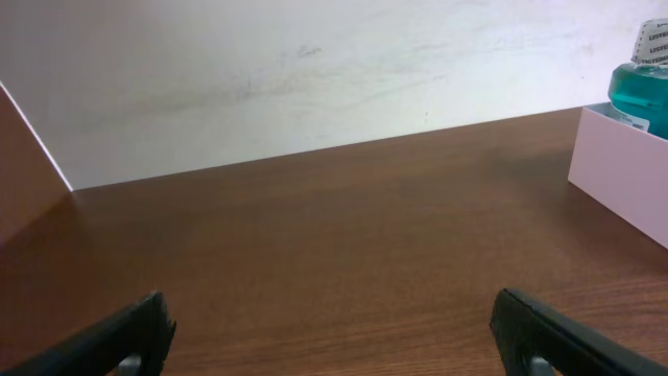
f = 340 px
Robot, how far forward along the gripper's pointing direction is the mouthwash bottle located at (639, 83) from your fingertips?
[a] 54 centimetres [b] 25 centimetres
[b] 25 centimetres
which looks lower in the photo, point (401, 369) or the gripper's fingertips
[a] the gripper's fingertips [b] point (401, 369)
[b] point (401, 369)
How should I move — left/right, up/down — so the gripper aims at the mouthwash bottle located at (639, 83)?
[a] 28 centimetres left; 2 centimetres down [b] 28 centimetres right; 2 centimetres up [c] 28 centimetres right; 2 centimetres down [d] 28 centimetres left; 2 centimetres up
[b] 28 centimetres right; 2 centimetres up
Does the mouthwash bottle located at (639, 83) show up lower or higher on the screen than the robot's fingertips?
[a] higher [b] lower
[a] higher
